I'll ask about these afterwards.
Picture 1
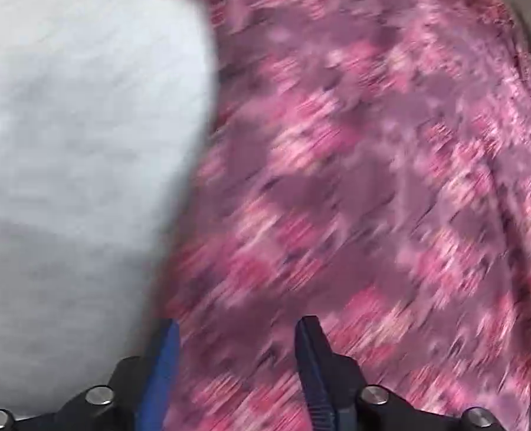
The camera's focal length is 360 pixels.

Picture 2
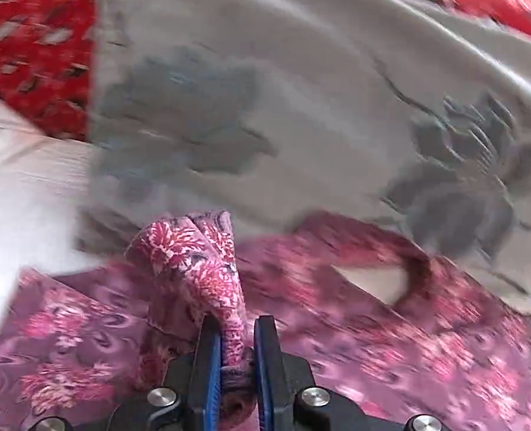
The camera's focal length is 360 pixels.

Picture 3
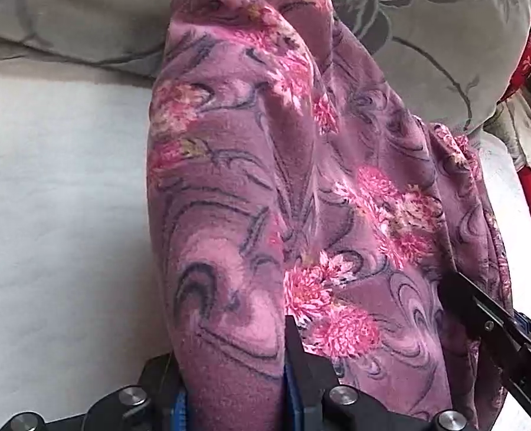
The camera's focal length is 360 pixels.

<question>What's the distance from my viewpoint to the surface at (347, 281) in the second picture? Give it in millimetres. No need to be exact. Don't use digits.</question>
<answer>Two hundred ninety-seven millimetres.</answer>
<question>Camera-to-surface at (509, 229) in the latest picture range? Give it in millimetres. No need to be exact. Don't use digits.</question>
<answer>Four hundred thirty-seven millimetres.</answer>
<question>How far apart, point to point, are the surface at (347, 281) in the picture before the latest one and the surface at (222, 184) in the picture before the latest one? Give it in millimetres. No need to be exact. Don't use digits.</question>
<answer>One hundred thirty-two millimetres.</answer>
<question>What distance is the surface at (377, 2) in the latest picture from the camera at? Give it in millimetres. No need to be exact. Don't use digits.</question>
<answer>Two hundred ninety-five millimetres.</answer>
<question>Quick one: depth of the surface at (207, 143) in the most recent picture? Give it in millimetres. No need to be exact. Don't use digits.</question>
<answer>Ninety-seven millimetres.</answer>
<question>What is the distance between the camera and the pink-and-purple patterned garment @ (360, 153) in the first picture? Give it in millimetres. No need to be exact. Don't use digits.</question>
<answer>One hundred ninety-four millimetres.</answer>
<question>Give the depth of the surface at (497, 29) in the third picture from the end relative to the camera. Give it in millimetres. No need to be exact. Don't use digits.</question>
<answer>Three hundred seven millimetres.</answer>
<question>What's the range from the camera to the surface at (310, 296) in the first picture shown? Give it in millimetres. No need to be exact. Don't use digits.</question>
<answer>One hundred sixty-nine millimetres.</answer>
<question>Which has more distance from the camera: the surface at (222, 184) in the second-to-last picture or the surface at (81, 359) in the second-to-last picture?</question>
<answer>The surface at (222, 184) in the second-to-last picture.</answer>
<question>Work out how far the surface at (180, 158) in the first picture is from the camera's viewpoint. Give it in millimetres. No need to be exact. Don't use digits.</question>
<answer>One hundred seventy-three millimetres.</answer>
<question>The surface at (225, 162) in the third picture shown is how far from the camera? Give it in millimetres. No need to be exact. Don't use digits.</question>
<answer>Ninety-seven millimetres.</answer>
